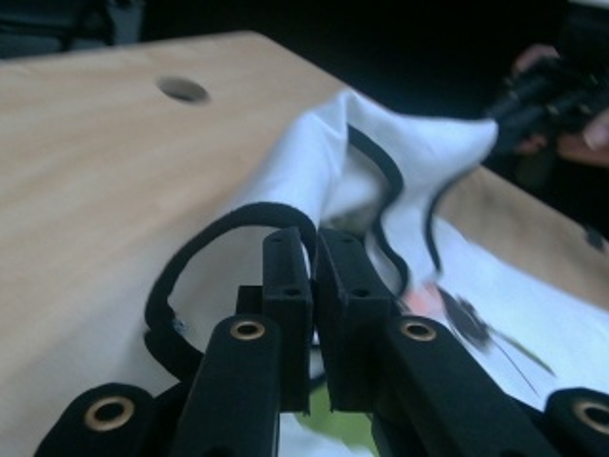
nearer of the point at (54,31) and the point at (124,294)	The point at (124,294)
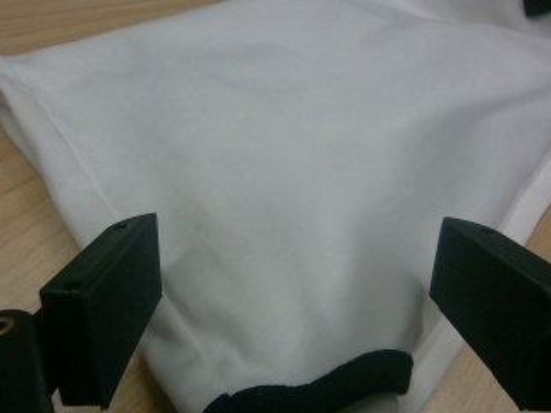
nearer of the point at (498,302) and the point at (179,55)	The point at (498,302)
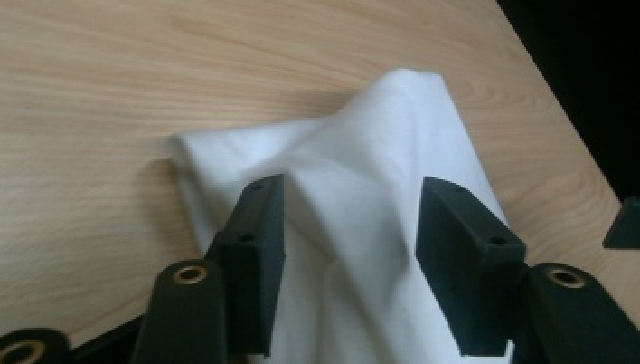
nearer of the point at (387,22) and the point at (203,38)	The point at (203,38)
